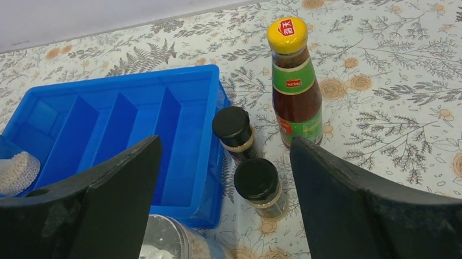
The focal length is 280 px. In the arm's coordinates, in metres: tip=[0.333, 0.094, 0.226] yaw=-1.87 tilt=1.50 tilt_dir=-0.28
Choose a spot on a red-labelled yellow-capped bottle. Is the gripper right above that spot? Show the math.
Red-labelled yellow-capped bottle: at (295, 84)
Spot straight below the gripper: (282, 230)
Error right in the image ≈ 0.042 m
Error up in the image ≈ 0.096 m
Image right, in the arm's axes = (cos(yaw), sin(yaw)) = (cos(-1.87), sin(-1.87)) = (-0.295, -0.956)
Image up, in the arm's axes = (-sin(yaw), cos(yaw)) = (0.956, -0.295)
Move = error right × image right + error up × image up = 0.042 × (-0.295, -0.956) + 0.096 × (0.956, -0.295) = (0.079, -0.068) m
New position = tip + move = (0.333, 0.094) + (0.079, -0.068) = (0.412, 0.026) m
Distance to move = √(0.079² + (-0.068)²) = 0.104 m
Lined up (within 0.02 m)? 0.104 ≥ 0.02, so no
